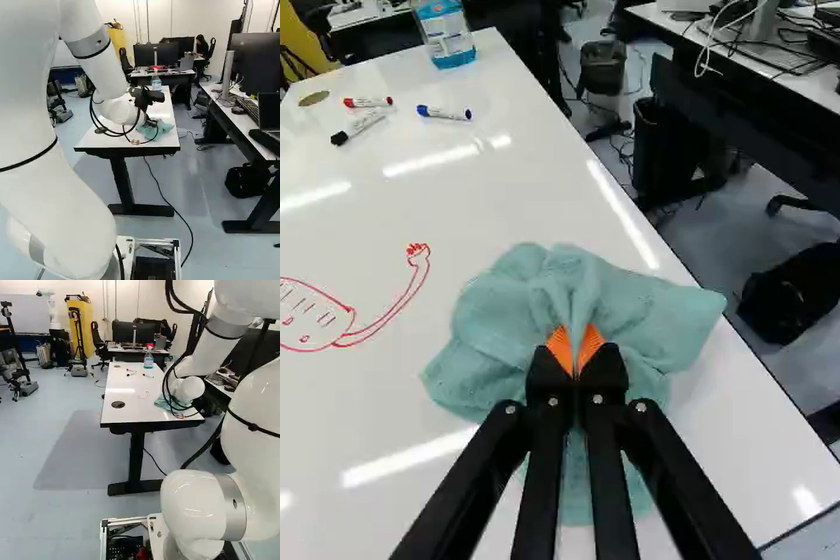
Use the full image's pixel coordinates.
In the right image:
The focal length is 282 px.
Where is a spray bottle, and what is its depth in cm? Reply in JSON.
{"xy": [443, 33], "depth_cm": 62.2}
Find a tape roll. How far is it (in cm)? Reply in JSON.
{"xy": [313, 98], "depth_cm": 65.1}
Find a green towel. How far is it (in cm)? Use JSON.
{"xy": [503, 313], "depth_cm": 20.4}
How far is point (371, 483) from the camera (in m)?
0.200
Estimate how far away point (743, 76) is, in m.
0.554
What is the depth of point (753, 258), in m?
1.238
